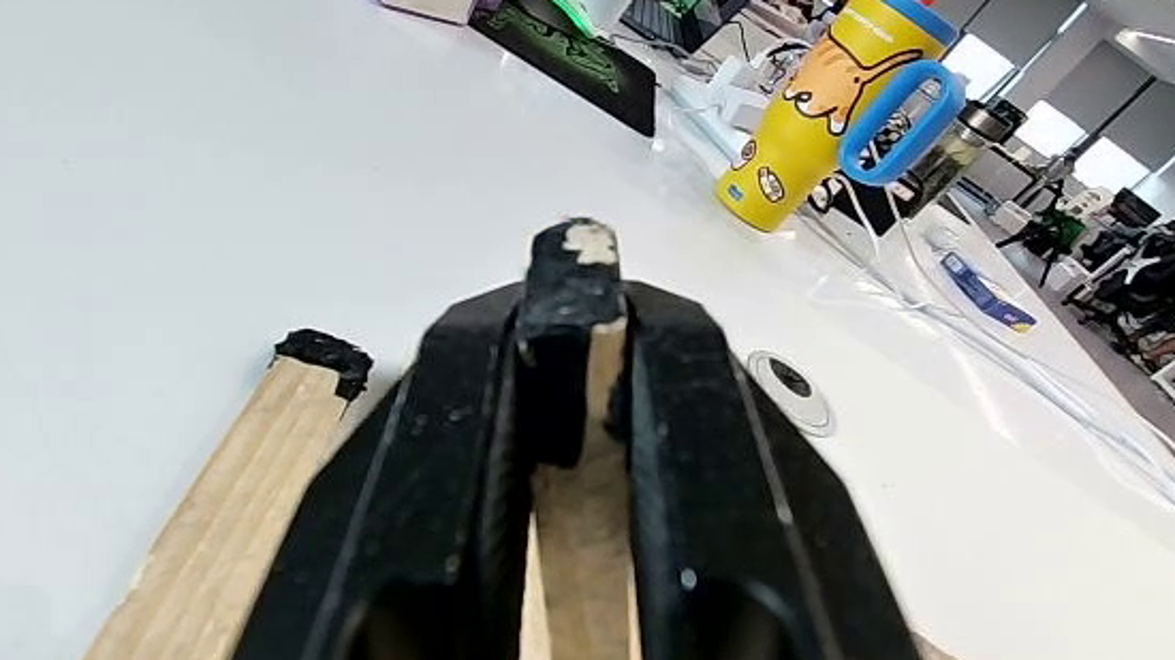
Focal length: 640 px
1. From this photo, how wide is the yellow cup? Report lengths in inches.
Approximately 4.5 inches.
